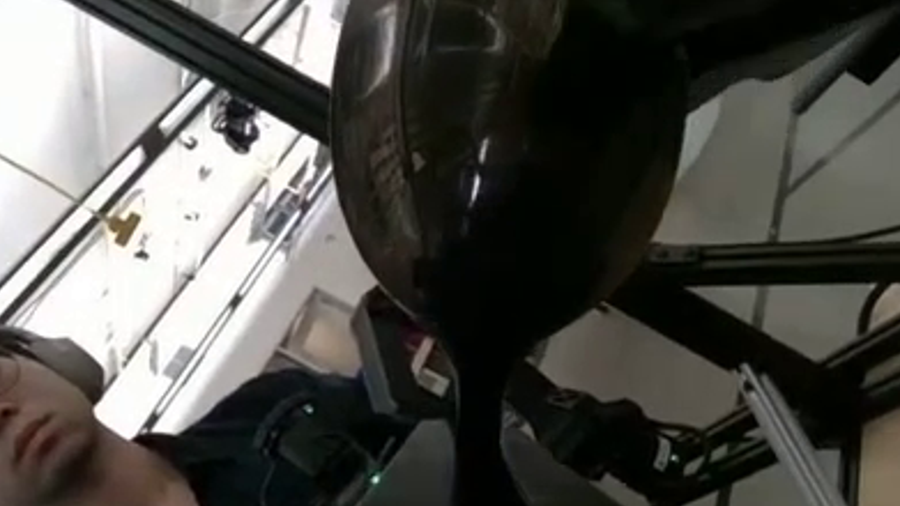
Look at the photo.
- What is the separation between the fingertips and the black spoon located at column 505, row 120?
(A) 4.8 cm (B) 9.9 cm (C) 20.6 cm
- A
